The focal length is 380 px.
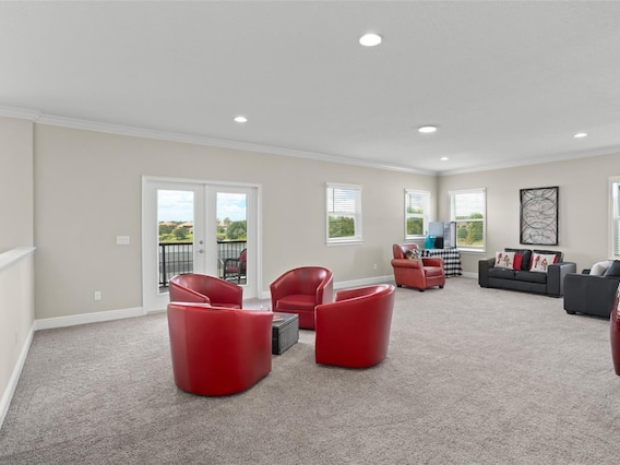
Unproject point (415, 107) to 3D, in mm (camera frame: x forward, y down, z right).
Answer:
(4441, -1456, 1230)

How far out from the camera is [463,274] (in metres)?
9.11

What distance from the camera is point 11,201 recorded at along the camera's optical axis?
4.63 metres

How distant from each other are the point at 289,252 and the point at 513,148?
4.44m

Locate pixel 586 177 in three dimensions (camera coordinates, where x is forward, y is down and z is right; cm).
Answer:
(704, -103, 520)

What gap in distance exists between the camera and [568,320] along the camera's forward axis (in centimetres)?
509

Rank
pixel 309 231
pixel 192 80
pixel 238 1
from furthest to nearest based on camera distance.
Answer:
pixel 309 231
pixel 192 80
pixel 238 1

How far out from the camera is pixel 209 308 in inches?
116

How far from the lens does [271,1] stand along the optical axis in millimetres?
2356

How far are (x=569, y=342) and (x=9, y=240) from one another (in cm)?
648

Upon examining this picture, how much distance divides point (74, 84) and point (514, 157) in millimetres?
7472

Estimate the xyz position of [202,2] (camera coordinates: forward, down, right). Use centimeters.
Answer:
(239, -141, -66)

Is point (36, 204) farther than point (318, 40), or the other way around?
point (36, 204)

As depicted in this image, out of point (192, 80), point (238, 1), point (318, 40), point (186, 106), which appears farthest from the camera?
point (186, 106)

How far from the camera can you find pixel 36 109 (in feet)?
15.2

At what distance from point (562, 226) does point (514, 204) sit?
1.08m

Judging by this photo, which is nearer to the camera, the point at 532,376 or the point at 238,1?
the point at 238,1

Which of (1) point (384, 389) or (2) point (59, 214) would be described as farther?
(2) point (59, 214)

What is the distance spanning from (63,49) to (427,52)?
9.32 ft

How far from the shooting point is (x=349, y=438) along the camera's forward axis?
2.36m

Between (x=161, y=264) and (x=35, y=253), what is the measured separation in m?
1.51

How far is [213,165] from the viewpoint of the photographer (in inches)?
245

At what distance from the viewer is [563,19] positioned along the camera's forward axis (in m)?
2.51
